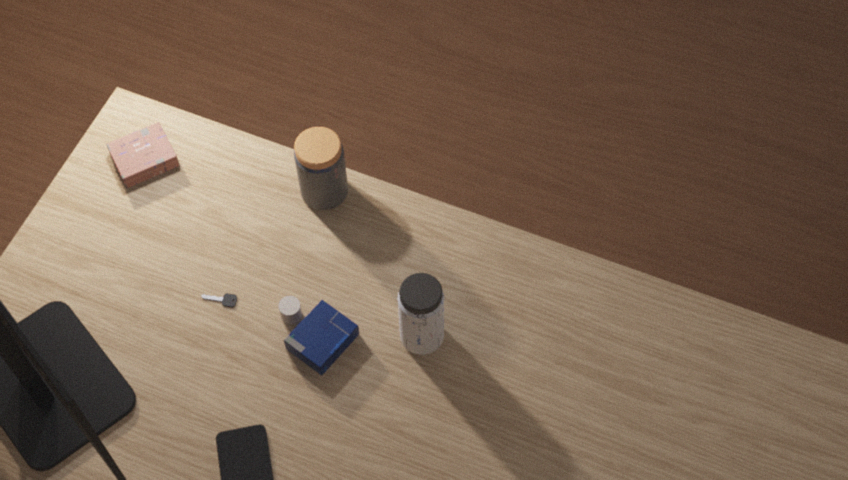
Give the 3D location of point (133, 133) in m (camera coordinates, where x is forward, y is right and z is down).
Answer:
(1.895, -0.453, -0.166)

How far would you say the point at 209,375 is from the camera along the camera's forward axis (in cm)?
171.6

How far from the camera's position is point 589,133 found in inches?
112.00

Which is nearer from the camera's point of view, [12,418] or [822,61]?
[12,418]

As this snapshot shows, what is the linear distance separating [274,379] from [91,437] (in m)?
0.41

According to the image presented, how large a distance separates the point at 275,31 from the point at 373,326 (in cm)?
144.3

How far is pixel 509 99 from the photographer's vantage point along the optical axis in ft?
9.51

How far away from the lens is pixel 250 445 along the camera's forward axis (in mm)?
1654

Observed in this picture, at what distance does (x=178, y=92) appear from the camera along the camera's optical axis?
2.92m

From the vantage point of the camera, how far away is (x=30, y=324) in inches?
68.84

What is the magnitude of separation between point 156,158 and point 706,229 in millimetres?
1340

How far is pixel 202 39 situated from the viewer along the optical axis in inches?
118.16

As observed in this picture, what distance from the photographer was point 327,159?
1747mm

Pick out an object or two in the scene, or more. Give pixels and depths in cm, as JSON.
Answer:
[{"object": "box", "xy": [143, 154], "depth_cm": 187.5}, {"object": "jar", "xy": [321, 168], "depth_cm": 175.3}]

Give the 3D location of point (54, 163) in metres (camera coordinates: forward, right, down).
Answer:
(2.819, -0.856, -0.177)

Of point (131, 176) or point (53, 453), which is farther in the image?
point (131, 176)

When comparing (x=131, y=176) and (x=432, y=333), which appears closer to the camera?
(x=432, y=333)

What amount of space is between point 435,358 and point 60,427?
525 millimetres
